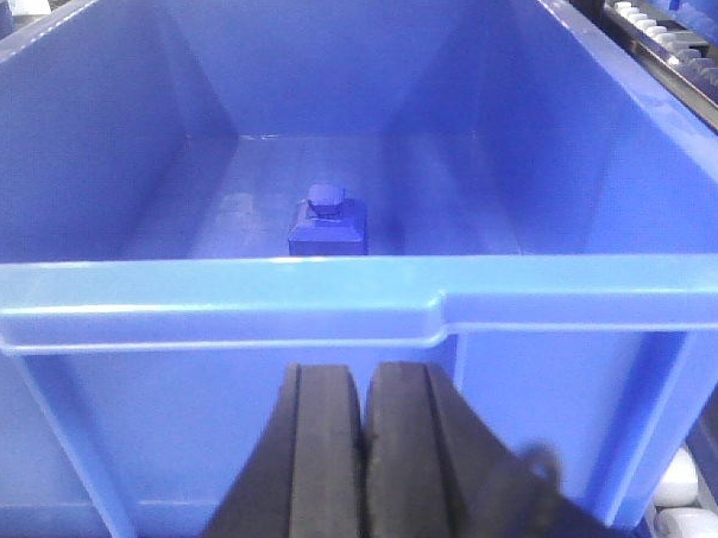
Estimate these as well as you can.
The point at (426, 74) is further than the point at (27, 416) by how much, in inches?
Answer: 14.3
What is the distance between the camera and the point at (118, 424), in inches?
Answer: 8.4
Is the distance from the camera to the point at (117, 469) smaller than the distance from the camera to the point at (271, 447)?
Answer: No
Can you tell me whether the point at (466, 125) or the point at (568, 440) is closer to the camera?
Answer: point at (568, 440)
